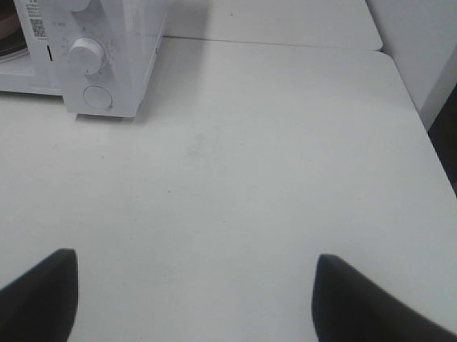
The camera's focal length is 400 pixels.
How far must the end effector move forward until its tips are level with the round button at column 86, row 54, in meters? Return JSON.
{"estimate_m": 0.368}

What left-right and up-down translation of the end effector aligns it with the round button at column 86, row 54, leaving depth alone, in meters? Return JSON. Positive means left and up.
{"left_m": 0.119, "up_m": 0.038}

